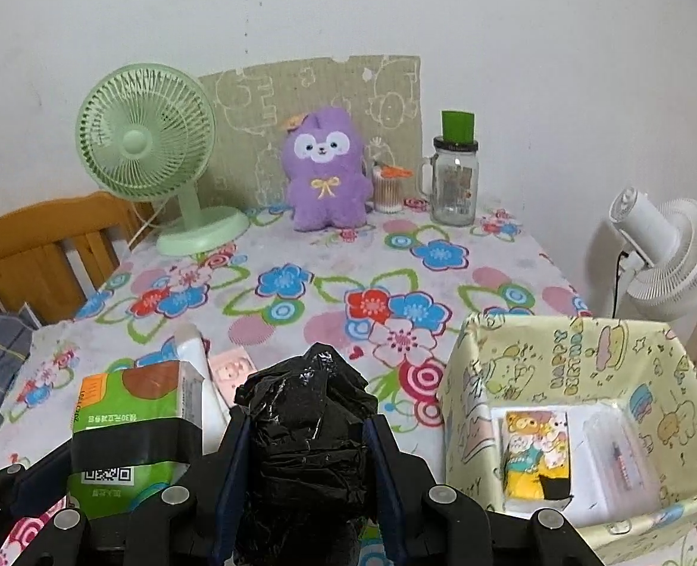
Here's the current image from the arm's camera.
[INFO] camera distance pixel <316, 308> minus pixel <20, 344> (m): -0.239
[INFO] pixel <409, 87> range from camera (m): 0.597
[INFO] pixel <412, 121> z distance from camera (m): 0.632
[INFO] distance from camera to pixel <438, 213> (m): 0.581
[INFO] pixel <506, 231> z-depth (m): 0.575
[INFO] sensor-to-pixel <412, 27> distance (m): 0.534
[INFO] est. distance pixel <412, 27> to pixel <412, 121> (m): 0.185
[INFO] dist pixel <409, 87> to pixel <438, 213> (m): 0.245
